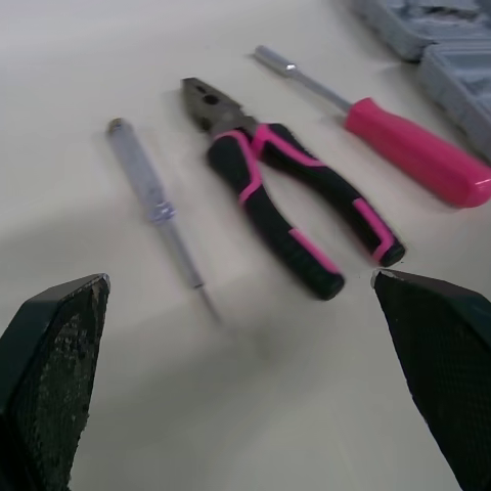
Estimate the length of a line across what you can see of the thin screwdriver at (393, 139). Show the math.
Physical size: about 16.6 cm
Endpoints: (255, 56), (490, 197)
Size in pixels = sqrt((490 - 255)^2 + (197 - 56)^2) = 274 px
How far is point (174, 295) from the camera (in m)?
0.155
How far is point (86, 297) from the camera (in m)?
0.088
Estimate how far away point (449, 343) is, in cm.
7.3
